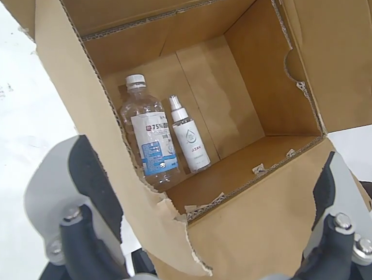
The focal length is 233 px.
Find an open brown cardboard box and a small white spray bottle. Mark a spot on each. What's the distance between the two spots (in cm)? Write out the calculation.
Open brown cardboard box: pixel (264, 79), depth ≈ 42.2 cm
Small white spray bottle: pixel (188, 142), depth ≈ 40.6 cm
Gap across the image ≈ 17.9 cm
Depth gap = 42.2 − 40.6 = 1.6 cm
Total distance = √(gap across the image² + depth gap²) = √(17.9² + 1.6²) = 18.0 cm
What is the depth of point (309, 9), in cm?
31.1
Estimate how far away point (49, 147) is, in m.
0.356
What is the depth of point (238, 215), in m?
0.288
